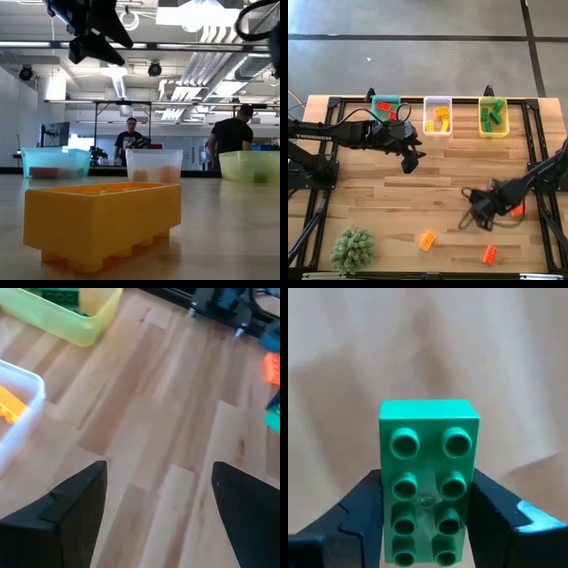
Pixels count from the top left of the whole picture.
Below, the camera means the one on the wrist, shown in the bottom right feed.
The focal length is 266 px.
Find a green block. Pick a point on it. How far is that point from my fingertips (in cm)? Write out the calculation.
Where the fingertips would meet: pixel (421, 480), depth: about 10.9 cm
Green block: pixel (427, 479), depth: about 9.0 cm
Ahead = object depth - fingertip depth = 9.0 - 10.9 = -1.9 cm
Right of the fingertips: about 0.0 cm
Down from the fingertips: about -0.3 cm
Distance = sqrt(ahead^2 + right^2 + down^2) = sqrt((-1.9)^2 + 0.0^2 + (-0.3)^2) = 1.9 cm
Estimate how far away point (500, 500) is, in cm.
7.5
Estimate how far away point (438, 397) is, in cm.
15.3
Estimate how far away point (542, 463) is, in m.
0.16
